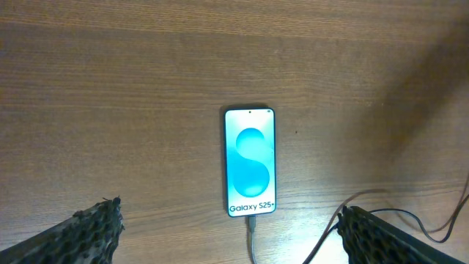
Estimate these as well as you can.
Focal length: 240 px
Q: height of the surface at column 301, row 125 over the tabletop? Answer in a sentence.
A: Its height is 0 cm.
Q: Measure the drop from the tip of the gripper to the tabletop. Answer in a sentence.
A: I'd estimate 25 cm.
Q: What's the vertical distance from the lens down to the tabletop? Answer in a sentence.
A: It's 34 cm up.
